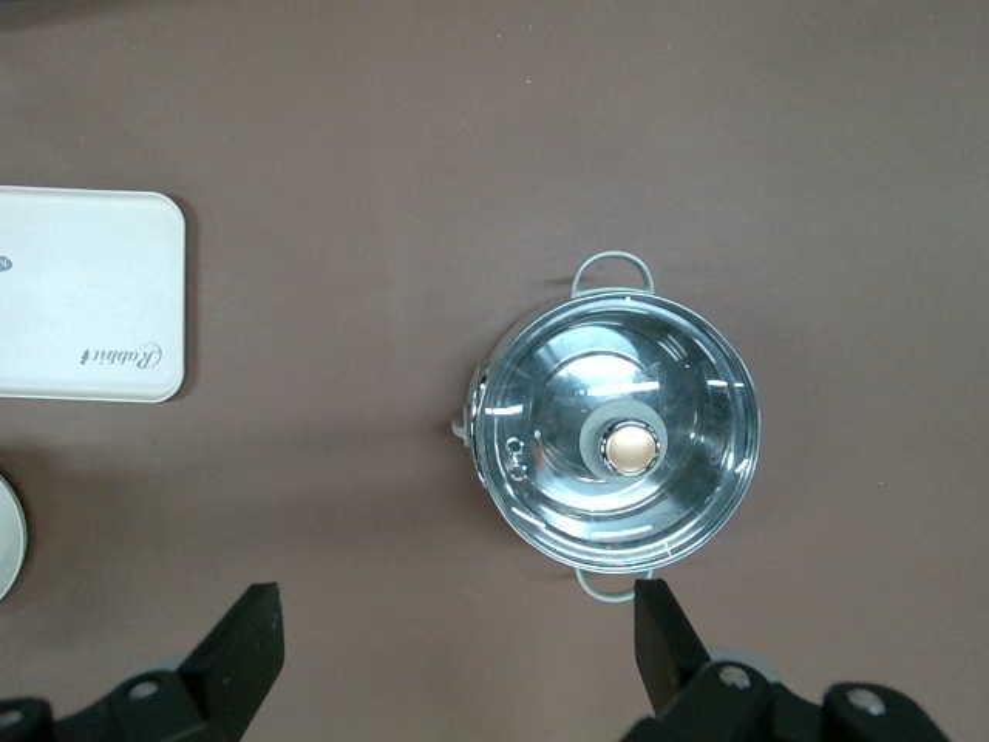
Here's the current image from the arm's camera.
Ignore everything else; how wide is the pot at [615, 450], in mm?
246
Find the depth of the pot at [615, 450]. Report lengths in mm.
466
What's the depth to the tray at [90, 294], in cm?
62.5
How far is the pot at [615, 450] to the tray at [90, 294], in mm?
564
